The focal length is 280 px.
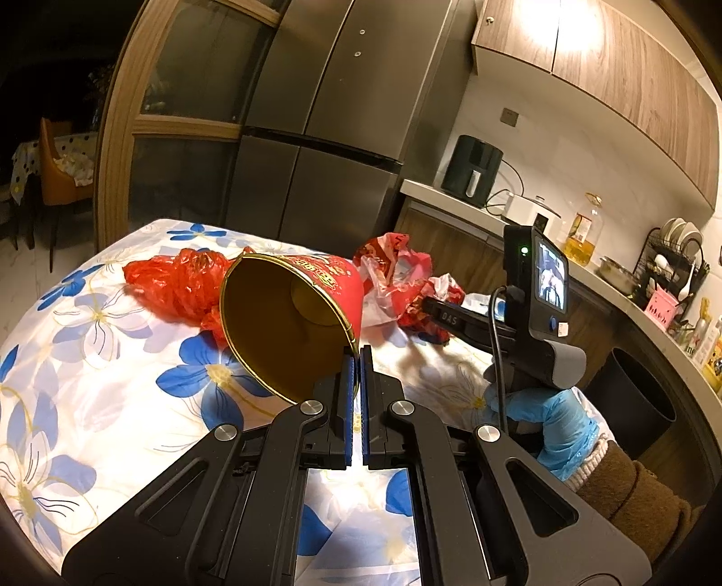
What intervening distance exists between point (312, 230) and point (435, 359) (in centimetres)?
76.9

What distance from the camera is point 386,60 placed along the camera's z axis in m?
0.659

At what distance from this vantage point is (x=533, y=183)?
1141mm

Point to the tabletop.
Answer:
(113, 361)

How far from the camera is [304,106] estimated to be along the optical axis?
82.5 centimetres

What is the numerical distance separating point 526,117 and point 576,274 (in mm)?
923

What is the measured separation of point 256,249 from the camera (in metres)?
0.407

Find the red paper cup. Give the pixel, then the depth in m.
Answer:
(293, 316), 0.174 m

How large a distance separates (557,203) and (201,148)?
1721mm

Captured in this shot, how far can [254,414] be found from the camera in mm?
166

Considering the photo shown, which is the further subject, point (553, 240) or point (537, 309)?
point (553, 240)

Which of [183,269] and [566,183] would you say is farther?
[566,183]

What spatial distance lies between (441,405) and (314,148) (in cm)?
89.7

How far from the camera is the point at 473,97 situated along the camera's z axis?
1127 mm

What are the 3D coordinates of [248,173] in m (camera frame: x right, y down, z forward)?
(-0.456, -0.477, 1.021)

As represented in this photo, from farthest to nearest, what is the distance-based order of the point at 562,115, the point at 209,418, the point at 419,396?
1. the point at 562,115
2. the point at 419,396
3. the point at 209,418

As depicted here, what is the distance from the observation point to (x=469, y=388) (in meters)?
0.265

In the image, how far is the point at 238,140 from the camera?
1.029 meters

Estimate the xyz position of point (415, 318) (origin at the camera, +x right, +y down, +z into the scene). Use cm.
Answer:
(6.3, 3.4, 29.7)
